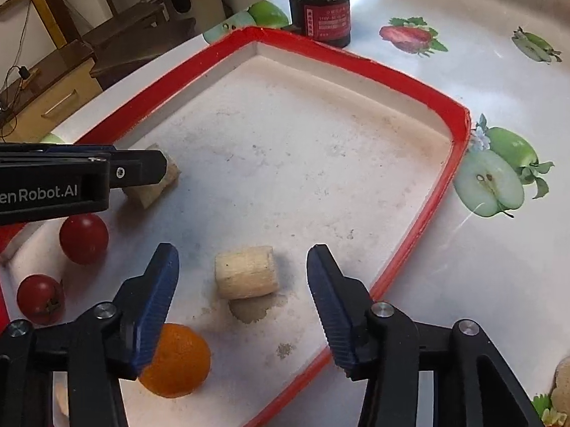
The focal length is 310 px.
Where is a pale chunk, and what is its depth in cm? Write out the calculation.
Position in the image: (247, 272)
Opposite edges: (215, 278), (277, 269)
Apparent size = √((277 - 215)² + (278 - 269)²) = 63 px
Actual size ≈ 2.8 cm
Distance from the camera = focal length × actual size / apparent size = 310 × 2.8 / 63 = 13.8 cm
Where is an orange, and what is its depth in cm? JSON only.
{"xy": [177, 360], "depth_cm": 10.7}
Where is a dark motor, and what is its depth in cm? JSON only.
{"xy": [322, 13], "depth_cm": 23.9}
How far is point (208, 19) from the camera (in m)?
1.821
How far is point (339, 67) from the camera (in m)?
0.219
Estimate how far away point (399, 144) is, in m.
0.183
